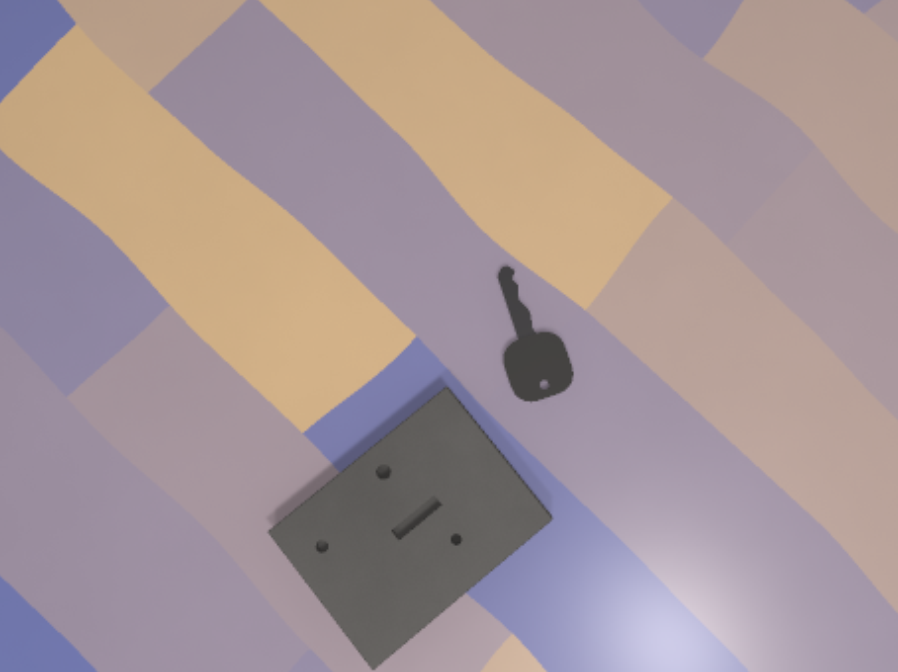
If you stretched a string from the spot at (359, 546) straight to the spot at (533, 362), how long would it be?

0.100 m

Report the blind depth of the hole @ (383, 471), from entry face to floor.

0.005 m

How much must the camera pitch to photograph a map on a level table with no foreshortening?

5 deg

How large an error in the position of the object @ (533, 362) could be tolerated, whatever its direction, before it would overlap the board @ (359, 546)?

0.019 m

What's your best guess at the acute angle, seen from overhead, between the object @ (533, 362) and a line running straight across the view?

72 deg

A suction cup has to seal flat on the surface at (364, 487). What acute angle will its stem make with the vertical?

0 deg

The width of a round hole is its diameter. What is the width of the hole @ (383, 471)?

0.006 m

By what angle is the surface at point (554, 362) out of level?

0 deg

